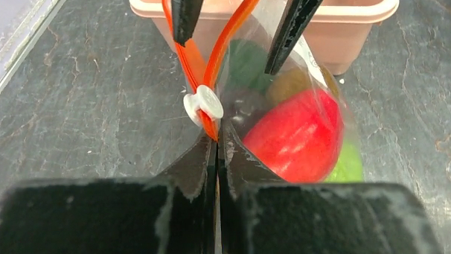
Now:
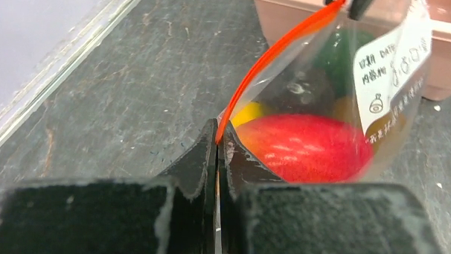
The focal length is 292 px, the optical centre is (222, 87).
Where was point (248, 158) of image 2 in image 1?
on the gripper
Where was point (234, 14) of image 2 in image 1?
[141, 35]
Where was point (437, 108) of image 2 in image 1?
[342, 81]
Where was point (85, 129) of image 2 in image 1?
out of view
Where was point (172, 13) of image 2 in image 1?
[75, 46]
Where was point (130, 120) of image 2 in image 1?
[51, 173]
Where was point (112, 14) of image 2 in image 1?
[7, 62]
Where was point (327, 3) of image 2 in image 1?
moved
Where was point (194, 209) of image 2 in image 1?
on the gripper
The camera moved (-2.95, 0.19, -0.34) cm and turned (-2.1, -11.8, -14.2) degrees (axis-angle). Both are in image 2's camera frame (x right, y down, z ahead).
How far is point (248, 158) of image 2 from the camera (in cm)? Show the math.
Match in image 1: it moves with the camera, so can't triangulate
Estimated depth ≈ 9.4 cm
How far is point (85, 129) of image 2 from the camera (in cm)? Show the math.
Match in image 1: out of view, so can't triangulate
Estimated depth ≈ 46.1 cm
